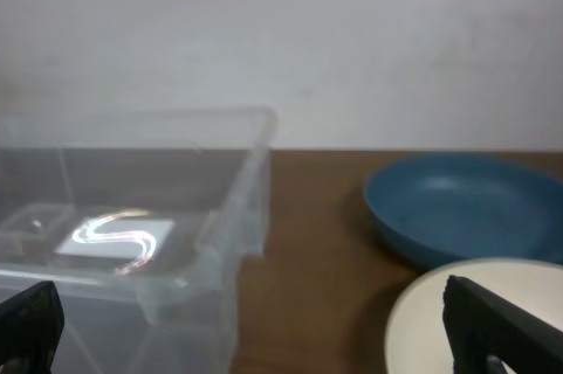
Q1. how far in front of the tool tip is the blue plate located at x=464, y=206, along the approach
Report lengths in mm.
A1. That'd be 310 millimeters.

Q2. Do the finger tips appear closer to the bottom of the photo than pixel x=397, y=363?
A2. No.

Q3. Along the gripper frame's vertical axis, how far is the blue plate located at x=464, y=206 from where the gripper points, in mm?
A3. The up/down offset of the blue plate located at x=464, y=206 from the tool axis, in gripper coordinates, is 159 millimeters down.

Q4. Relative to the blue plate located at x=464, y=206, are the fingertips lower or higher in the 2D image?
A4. In the 2D image, the fingertips appear lower than the blue plate located at x=464, y=206.

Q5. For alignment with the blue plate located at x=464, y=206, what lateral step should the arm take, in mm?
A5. 255 millimeters right to line up with the blue plate located at x=464, y=206.

